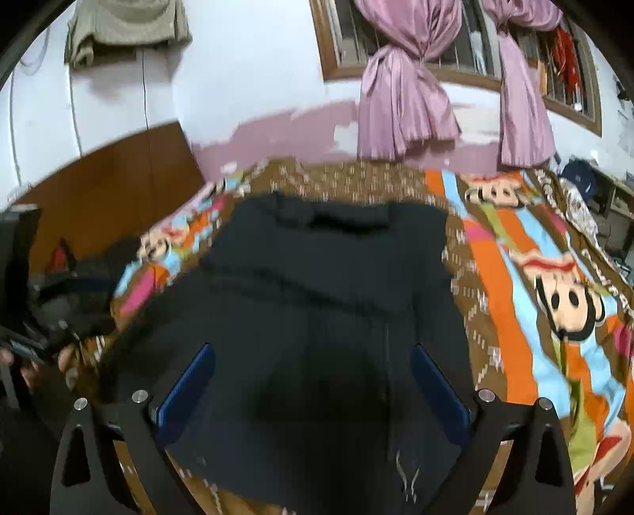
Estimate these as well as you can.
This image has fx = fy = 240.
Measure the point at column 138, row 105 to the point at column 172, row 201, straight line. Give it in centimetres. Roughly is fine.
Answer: Just about 61 cm.
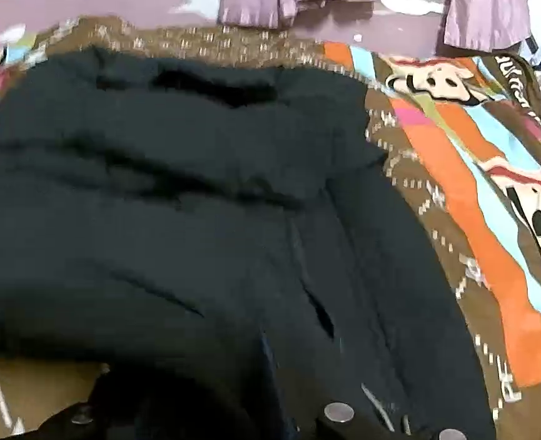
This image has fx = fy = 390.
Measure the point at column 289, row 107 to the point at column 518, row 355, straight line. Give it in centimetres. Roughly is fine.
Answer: Just about 38 cm.
